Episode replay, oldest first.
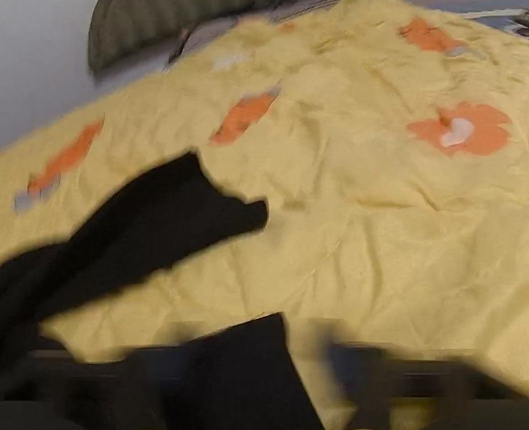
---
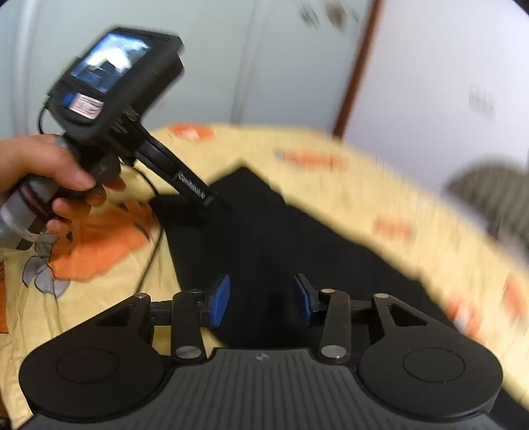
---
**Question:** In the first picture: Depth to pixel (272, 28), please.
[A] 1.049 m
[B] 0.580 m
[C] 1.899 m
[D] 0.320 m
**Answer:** [B] 0.580 m

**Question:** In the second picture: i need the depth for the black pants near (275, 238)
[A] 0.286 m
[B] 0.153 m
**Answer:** [A] 0.286 m

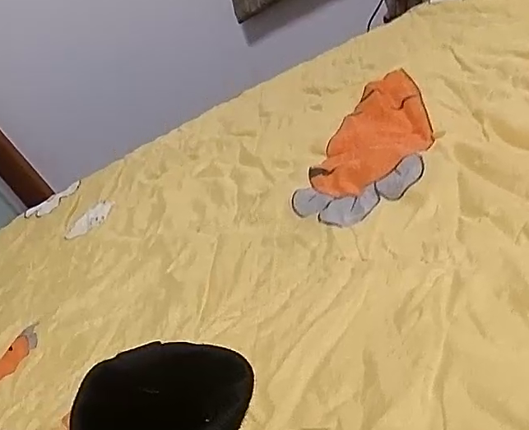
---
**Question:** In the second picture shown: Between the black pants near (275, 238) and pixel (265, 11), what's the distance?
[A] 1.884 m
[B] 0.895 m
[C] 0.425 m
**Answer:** [B] 0.895 m

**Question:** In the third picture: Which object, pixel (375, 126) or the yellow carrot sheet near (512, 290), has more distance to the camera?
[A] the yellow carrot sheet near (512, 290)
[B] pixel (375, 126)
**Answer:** [B] pixel (375, 126)

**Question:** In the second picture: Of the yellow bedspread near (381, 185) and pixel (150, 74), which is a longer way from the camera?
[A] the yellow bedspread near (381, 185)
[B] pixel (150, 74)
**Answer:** [A] the yellow bedspread near (381, 185)

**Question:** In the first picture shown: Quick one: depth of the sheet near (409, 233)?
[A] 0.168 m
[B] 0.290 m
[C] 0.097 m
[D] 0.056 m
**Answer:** [A] 0.168 m

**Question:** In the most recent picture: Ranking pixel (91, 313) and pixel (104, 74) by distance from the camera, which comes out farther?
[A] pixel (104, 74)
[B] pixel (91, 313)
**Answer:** [A] pixel (104, 74)

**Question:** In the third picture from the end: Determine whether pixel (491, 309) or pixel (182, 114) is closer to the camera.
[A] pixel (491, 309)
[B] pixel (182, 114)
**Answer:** [A] pixel (491, 309)

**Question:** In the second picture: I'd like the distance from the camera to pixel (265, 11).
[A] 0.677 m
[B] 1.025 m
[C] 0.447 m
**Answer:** [A] 0.677 m

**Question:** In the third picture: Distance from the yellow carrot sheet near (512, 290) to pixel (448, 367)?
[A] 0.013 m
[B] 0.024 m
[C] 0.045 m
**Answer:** [C] 0.045 m

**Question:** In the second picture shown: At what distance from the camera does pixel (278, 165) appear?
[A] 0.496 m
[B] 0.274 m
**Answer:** [A] 0.496 m

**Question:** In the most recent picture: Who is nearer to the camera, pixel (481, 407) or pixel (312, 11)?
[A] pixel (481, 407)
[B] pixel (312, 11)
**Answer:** [A] pixel (481, 407)

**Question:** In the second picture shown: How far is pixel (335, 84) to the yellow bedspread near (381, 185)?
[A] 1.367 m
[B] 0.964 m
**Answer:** [B] 0.964 m

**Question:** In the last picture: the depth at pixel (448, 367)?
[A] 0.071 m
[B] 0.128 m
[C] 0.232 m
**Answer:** [C] 0.232 m

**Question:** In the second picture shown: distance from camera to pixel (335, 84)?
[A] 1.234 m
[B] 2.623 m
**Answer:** [A] 1.234 m

